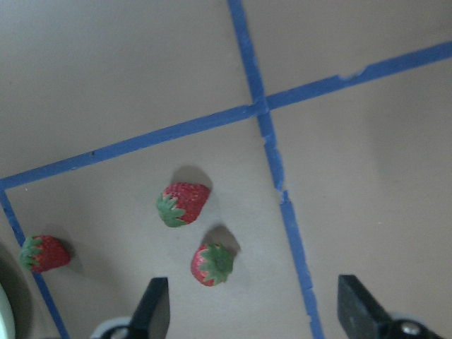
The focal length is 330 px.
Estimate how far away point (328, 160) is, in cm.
23.1
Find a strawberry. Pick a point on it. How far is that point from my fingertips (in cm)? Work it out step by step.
Where the fingertips would meet: at (251, 288), depth ≈ 16.0 cm
Strawberry: at (181, 201), depth ≈ 23.3 cm
Forward = object depth − fingertip depth = 23.3 − 16.0 = 7.3 cm
Right of the fingertips ≈ -4.5 cm
Down from the fingertips ≈ -3.6 cm
Distance = √(forward² + right² + down²) = √(7.3² + (-4.5)² + (-3.6)²) = 9.3 cm
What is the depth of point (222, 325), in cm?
28.4
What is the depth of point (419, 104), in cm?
21.1
